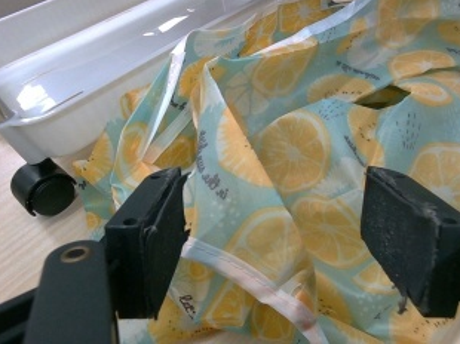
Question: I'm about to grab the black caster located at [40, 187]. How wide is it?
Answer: Around 4.0 cm across.

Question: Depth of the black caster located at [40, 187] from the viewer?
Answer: Estimated at 21.2 cm.

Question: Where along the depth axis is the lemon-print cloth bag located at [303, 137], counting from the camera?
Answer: The lemon-print cloth bag located at [303, 137] sits about 17.7 cm away.

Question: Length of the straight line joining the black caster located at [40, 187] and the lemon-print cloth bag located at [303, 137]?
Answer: The distance is about 17.4 cm.

